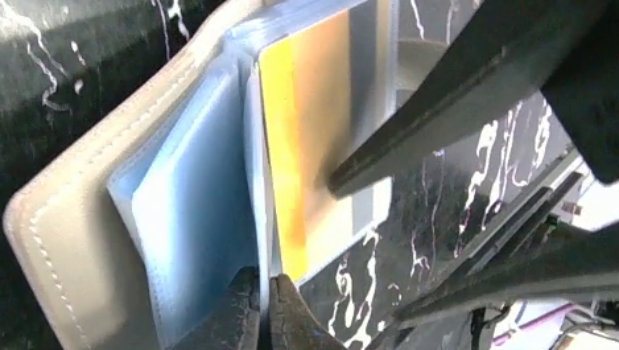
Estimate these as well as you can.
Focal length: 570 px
How far into the scene is the card holder at (67, 248), counting from the camera? (in m)
I'd estimate 0.114 m.
Which is more close to camera, the orange card at (310, 130) or point (527, 122)?
The orange card at (310, 130), by the look of it.
hey which is further back, point (176, 311) or point (306, 241)
That would be point (306, 241).
Which of point (516, 247) and point (430, 1) is at the greater distance from the camera?
Point (516, 247) sits farther back.
camera to point (69, 134) distance pls
(in m)
Somewhere near 0.132 m.
Tell me the distance between the camera and point (40, 123). (in m)
Approximately 0.126 m.
